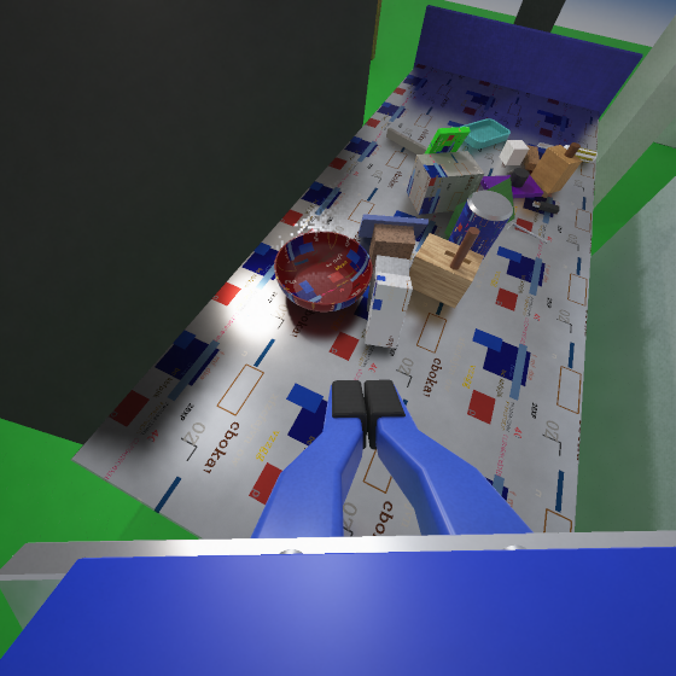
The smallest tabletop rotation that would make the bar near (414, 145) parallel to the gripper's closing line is 46 deg.
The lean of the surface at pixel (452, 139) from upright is 21 deg.
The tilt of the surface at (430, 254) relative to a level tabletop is 1 deg.
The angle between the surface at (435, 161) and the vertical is 90 deg.
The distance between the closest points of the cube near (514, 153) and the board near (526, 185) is 5 cm.
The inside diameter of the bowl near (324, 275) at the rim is 14 cm.
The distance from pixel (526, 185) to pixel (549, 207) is 7 cm.
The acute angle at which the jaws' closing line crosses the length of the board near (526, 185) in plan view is 9 deg.
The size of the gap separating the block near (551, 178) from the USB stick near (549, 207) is 5 cm.
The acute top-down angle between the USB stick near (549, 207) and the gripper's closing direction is 21 deg.
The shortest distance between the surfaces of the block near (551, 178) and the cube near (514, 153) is 5 cm.
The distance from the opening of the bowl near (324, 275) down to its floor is 4 cm.
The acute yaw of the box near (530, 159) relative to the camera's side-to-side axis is 76 deg.
